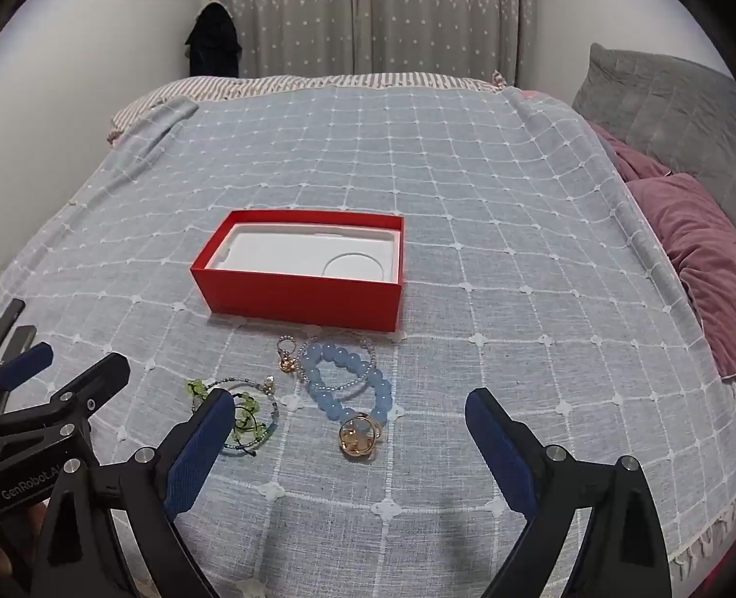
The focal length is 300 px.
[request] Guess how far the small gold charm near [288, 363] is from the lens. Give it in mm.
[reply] ~227 millimetres
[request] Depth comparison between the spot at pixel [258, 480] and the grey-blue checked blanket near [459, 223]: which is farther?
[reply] the grey-blue checked blanket near [459, 223]
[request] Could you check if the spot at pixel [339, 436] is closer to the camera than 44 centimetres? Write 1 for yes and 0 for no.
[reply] 1
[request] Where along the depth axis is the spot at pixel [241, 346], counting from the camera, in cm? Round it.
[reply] ~24 centimetres
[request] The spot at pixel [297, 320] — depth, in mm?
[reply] ~257 millimetres
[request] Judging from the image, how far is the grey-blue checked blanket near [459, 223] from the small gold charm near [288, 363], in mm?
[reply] ~291 millimetres
